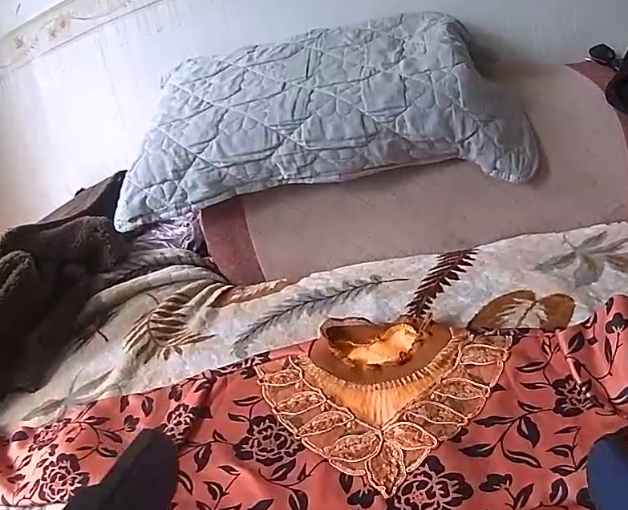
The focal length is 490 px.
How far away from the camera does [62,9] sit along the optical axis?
3.056ft

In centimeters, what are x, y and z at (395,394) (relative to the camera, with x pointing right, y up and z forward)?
(8.2, -14.3, 48.4)

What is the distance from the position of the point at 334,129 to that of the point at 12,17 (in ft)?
3.036

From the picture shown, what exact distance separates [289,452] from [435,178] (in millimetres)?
457

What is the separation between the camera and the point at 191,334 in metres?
0.691

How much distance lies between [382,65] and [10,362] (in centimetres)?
73.9

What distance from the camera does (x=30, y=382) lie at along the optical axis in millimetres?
646

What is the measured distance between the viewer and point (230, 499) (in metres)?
0.420

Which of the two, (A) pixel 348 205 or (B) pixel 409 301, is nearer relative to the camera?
(B) pixel 409 301

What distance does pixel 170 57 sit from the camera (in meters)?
0.972

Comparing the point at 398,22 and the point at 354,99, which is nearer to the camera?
the point at 354,99

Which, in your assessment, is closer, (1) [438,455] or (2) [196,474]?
(1) [438,455]

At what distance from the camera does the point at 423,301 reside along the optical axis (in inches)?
24.45

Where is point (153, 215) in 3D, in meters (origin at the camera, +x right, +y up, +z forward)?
(-0.256, 0.065, 0.756)

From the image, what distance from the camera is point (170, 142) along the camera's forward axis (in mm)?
735

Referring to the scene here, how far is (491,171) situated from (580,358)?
0.332 m

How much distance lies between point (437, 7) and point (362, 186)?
436 mm

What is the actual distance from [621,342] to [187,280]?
65.3 cm

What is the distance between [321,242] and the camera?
78.4 centimetres

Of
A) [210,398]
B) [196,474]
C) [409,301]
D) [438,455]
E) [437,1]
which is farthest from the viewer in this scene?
[437,1]

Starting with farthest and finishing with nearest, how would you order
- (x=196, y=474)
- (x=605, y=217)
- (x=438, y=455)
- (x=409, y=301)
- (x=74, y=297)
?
1. (x=74, y=297)
2. (x=605, y=217)
3. (x=409, y=301)
4. (x=196, y=474)
5. (x=438, y=455)

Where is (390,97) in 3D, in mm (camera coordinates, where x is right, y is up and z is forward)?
(102, 221, 658)

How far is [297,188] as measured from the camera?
76.2 centimetres
